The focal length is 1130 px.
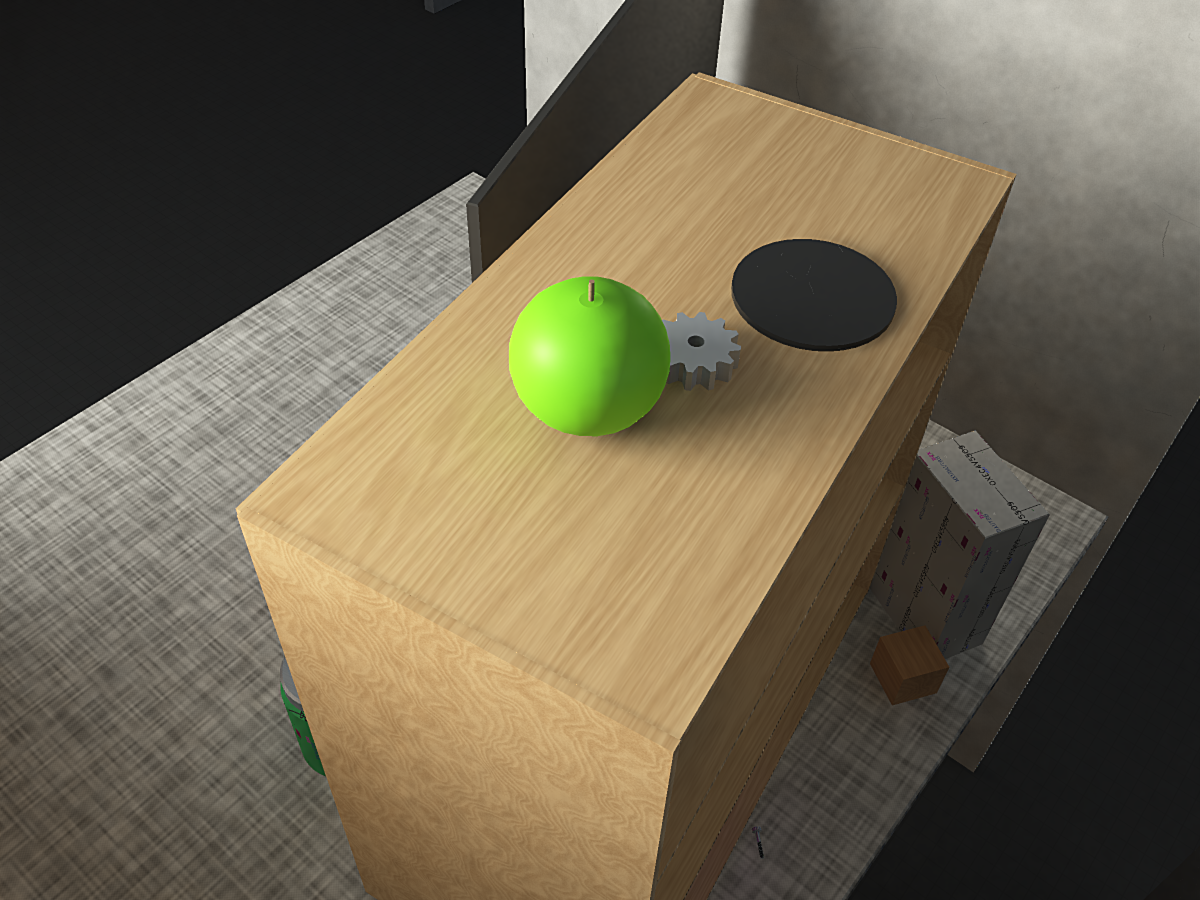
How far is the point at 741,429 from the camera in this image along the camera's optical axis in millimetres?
534

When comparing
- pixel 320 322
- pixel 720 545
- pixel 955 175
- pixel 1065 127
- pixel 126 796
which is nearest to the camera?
pixel 720 545

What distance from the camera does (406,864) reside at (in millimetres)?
713

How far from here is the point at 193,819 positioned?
2.787 feet

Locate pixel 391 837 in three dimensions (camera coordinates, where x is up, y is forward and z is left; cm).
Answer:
(-23.8, 69.1, 12.8)

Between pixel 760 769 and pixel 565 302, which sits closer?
pixel 565 302

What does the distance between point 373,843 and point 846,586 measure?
37.4cm

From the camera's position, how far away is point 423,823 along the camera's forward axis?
0.639 metres

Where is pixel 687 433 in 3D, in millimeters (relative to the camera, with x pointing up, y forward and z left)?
(8, 532, -41)

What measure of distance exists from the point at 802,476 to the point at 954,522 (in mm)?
381

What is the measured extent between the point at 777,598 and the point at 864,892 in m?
1.052

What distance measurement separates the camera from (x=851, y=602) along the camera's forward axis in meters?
0.990

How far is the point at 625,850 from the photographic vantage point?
0.509 meters

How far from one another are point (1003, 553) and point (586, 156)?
1.422ft

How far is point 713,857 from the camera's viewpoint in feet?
2.739

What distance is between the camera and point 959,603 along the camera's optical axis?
887 mm

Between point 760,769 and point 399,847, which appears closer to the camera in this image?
point 399,847
